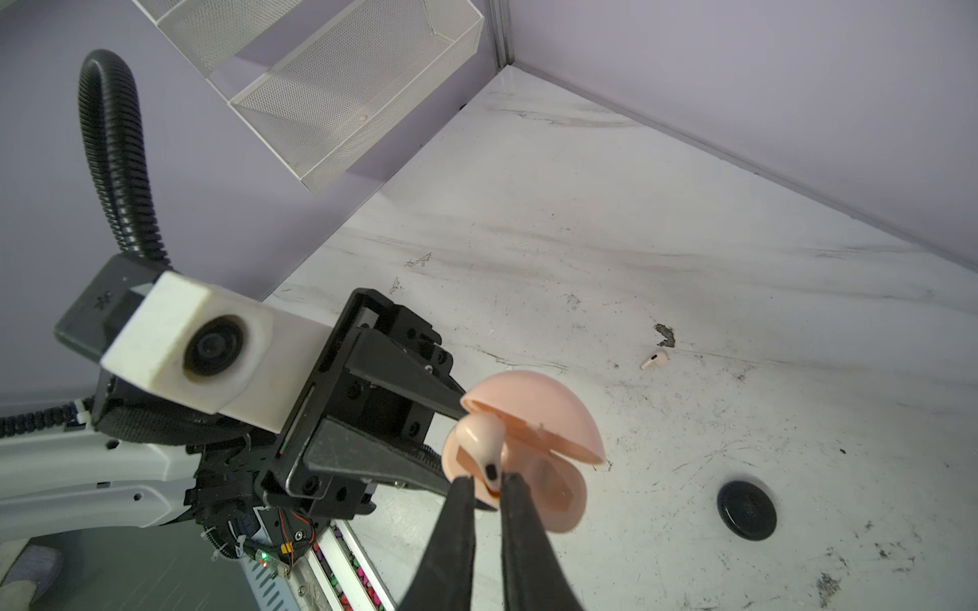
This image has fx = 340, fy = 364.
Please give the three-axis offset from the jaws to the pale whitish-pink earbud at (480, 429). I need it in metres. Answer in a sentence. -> It's 0.001 metres to the left, 0.006 metres up and 0.017 metres forward.
